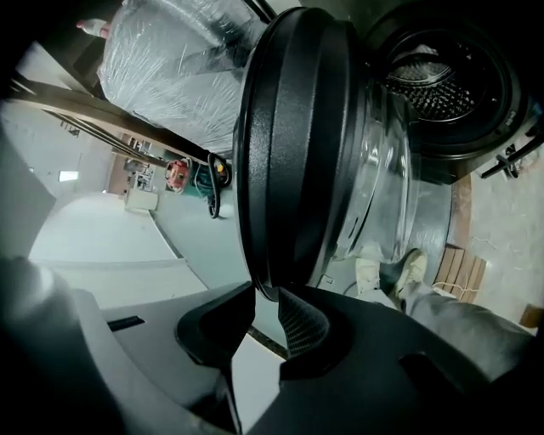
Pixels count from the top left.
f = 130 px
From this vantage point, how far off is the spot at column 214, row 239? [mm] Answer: 1112 millimeters
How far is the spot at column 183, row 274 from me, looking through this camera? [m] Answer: 1.147 meters
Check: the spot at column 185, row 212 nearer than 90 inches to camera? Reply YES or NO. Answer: YES
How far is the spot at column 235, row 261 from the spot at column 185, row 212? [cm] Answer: 102.3 centimeters
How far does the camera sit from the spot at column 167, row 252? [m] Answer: 1.386 meters
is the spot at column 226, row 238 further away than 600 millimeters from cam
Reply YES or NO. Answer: YES
